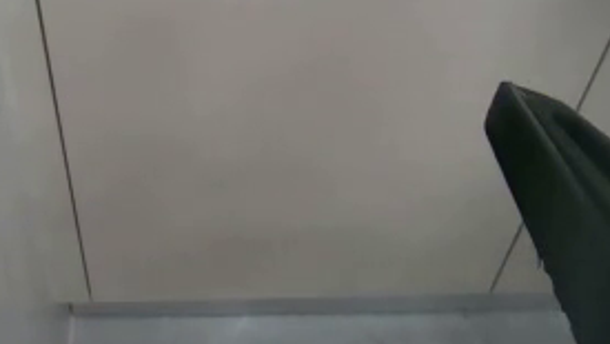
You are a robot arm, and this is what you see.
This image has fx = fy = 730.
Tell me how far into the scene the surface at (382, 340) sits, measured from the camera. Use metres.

0.826

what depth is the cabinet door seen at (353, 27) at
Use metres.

0.521

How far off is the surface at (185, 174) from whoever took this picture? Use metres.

0.606

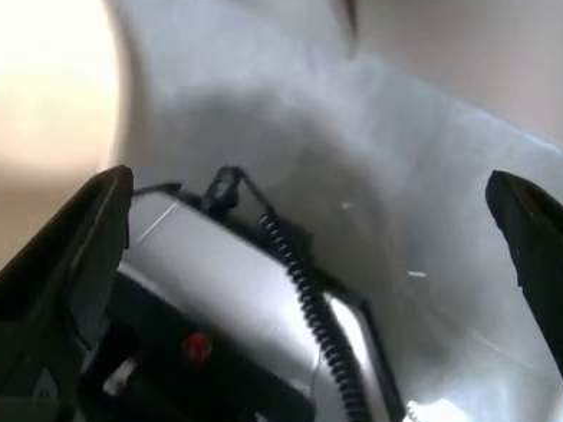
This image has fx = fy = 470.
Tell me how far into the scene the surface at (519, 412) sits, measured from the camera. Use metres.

0.613

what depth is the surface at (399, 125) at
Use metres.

0.627

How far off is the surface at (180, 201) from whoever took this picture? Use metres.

0.469

